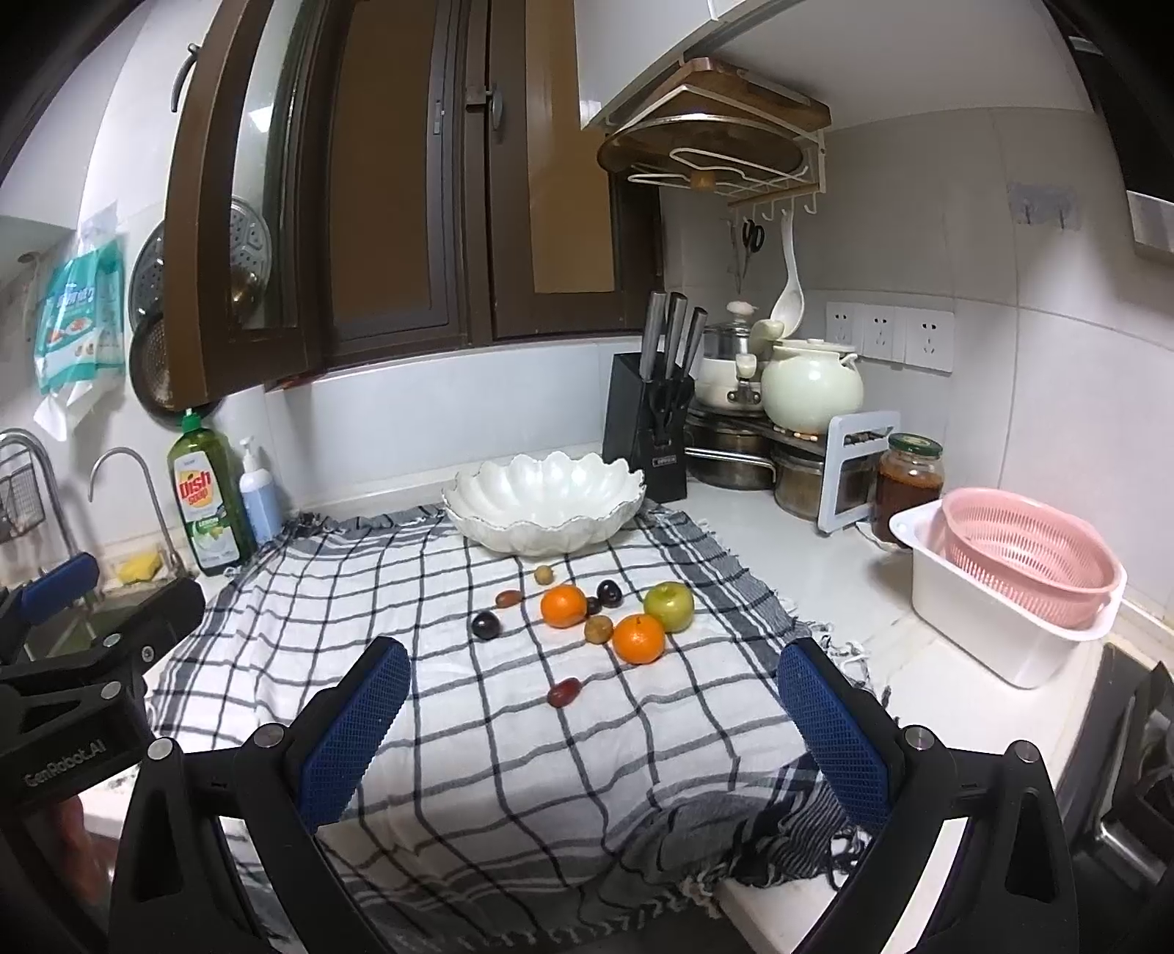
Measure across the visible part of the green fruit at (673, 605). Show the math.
True span ≈ 4.8 cm
Edges: (653, 587), (691, 621)
Span in the image = √((691 - 653)² + (621 - 587)²) = 51 px
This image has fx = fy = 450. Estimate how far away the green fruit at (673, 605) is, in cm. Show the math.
Distance from the camera = focal length × true span / span in the image = 450 × 4.8 / 51 = 42.4 cm
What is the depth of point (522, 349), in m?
0.732
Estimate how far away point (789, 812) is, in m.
0.219
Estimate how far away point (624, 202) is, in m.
0.760
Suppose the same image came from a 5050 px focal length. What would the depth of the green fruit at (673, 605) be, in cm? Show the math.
Distance from the camera = focal length × true span / span in the image = 5050 × 4.8 / 51 = 475.3 cm
